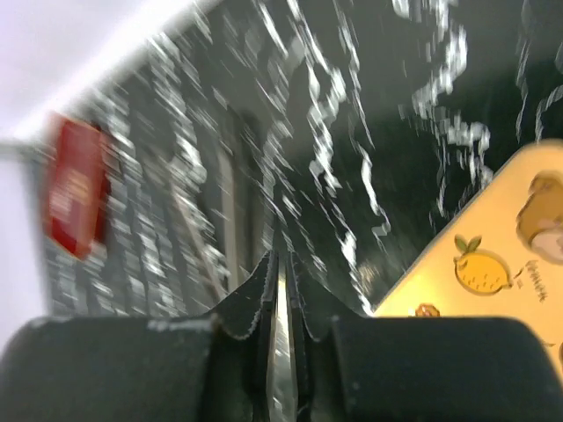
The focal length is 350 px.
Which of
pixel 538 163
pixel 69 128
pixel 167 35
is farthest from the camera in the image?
pixel 69 128

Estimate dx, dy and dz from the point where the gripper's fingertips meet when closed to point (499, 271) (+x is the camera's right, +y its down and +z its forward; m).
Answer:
(0.136, 0.016, 0.064)

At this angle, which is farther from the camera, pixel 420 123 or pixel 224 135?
pixel 224 135

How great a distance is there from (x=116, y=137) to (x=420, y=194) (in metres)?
0.454

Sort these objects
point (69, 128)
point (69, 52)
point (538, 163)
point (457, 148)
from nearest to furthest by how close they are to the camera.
point (538, 163), point (457, 148), point (69, 52), point (69, 128)

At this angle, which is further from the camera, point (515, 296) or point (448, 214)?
point (448, 214)

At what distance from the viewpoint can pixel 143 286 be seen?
0.515 m

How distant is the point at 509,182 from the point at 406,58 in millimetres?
146

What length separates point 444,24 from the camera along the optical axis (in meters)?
0.275

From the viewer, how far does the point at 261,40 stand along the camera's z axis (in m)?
0.372

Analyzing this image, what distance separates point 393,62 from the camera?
0.299 m

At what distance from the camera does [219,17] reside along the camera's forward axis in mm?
402

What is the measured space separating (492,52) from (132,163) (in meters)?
0.463

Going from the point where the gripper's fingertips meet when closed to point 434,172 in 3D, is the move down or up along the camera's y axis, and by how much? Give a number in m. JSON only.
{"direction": "up", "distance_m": 0.055}

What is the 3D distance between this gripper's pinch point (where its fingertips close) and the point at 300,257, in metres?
0.217

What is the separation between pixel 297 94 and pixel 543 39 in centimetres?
20.3

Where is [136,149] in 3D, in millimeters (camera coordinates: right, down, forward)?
(-217, -95, 502)

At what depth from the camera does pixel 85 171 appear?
22.49 inches

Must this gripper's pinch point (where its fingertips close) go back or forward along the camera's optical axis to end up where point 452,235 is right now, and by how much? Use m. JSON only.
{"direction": "forward", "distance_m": 0.077}

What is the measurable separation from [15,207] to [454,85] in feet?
2.896

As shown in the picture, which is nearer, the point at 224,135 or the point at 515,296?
the point at 515,296

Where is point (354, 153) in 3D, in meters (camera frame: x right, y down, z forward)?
(0.065, -0.058, 0.324)

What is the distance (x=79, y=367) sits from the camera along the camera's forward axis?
0.031 m

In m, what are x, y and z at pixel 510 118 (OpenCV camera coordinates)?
(0.170, -0.073, 0.256)

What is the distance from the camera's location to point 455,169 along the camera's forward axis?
279 mm

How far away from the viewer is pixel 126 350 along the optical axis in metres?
0.032
